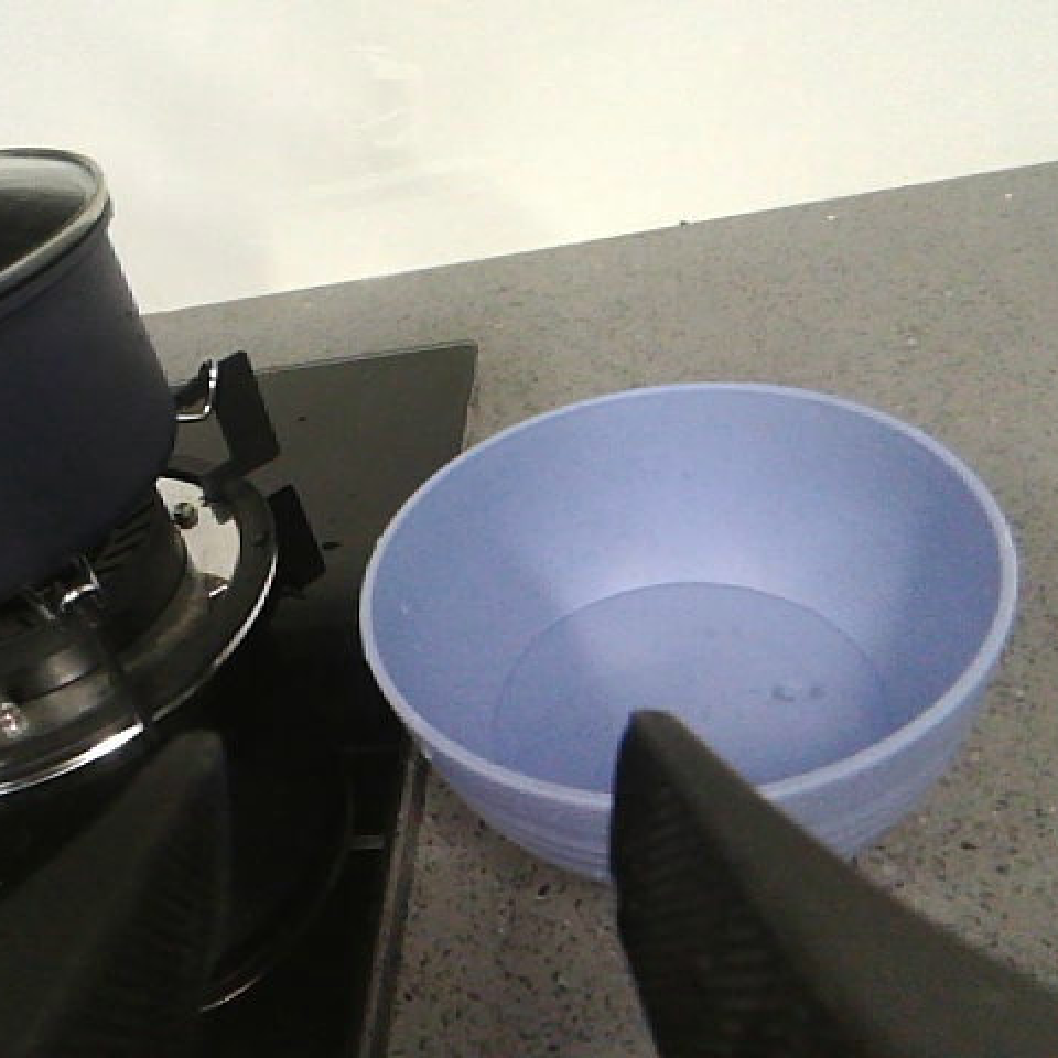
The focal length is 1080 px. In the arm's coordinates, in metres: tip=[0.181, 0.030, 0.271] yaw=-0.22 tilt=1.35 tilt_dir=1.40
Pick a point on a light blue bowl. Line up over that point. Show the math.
Light blue bowl: pixel (770, 563)
Where the gripper would land: below the picture
Error right in the picture ≈ 0.078 m
Error up in the picture ≈ 0.174 m
Picture right, in the arm's axes = (cos(yaw), sin(yaw)) = (cos(-0.22), sin(-0.22)) = (0.976, -0.218)
Picture up, in the arm's axes = (-sin(yaw), cos(yaw)) = (0.218, 0.976)
Move = error right · picture right + error up · picture up = 0.078 · (0.976, -0.218) + 0.174 · (0.218, 0.976) = (0.114, 0.153) m
Target = tip + move = (0.181, 0.030) + (0.114, 0.153) = (0.295, 0.183) m
Length of the move = √(0.114² + 0.153²) = 0.191 m
Lined up before moving (within 0.02 m)? 0.191 ≥ 0.02, so no
